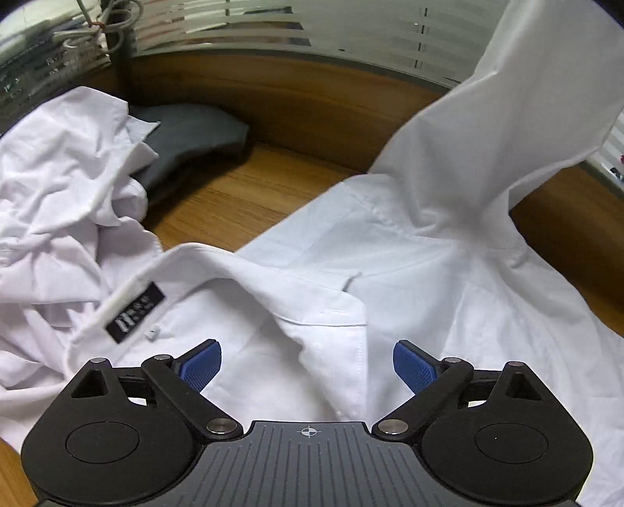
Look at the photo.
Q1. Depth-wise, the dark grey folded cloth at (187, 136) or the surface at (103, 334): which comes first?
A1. the surface at (103, 334)

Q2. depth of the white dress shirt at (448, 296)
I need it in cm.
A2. 21.5 cm

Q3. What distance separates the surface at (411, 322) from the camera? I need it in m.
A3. 0.201 m

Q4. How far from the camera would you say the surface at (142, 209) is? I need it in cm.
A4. 24.3 cm

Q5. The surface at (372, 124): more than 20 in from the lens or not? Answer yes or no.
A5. no

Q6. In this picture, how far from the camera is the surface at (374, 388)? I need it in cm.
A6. 17.2 cm

